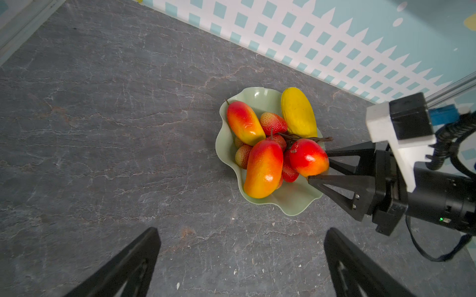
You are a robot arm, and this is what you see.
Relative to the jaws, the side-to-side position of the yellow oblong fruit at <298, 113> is 4.3 inches right.
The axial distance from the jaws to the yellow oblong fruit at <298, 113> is 9.2 inches.
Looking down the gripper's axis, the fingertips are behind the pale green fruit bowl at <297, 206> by 5.3 inches.
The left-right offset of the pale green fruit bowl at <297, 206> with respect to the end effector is 3.7 inches right.
